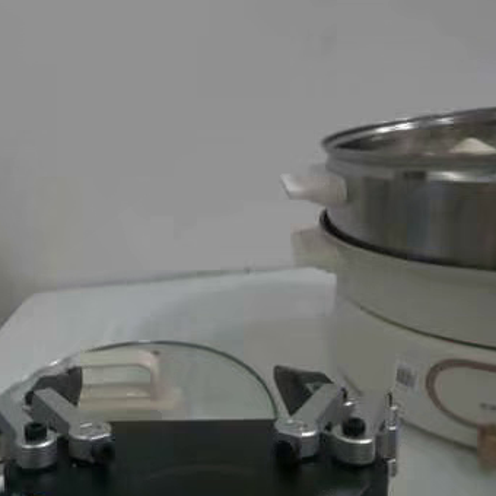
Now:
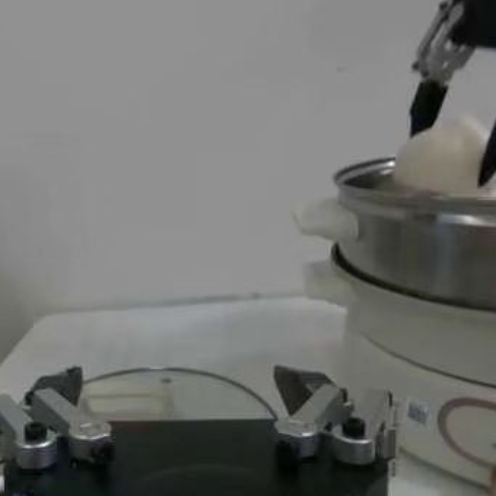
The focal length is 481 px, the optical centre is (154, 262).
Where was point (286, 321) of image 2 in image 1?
[277, 294]
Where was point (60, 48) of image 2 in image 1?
[44, 18]
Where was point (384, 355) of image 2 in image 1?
[373, 320]
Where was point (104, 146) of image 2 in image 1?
[91, 120]
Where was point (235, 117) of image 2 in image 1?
[224, 88]
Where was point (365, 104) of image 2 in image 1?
[355, 73]
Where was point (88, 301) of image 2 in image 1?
[77, 278]
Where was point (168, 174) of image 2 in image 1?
[156, 147]
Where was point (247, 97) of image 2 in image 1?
[235, 66]
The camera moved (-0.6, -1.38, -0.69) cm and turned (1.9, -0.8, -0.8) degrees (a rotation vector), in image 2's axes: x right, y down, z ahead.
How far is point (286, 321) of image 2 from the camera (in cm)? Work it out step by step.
Match in image 1: (277, 294)
Lens distortion: small
Corrected for the turn = (277, 294) rotated by (-1.9, 0.8, 0.8) degrees = (284, 312)
Disparity in y = 312 − 321 = -9 px, too small to triangulate
Depth by eye ≈ 66.7 cm
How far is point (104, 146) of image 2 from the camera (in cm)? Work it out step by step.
Match in image 1: (91, 120)
Lens distortion: small
Corrected for the turn = (91, 120) rotated by (-1.9, 0.8, 0.8) degrees = (100, 137)
Disparity in y = 137 − 146 = -9 px, too small to triangulate
Depth by eye ≈ 72.8 cm
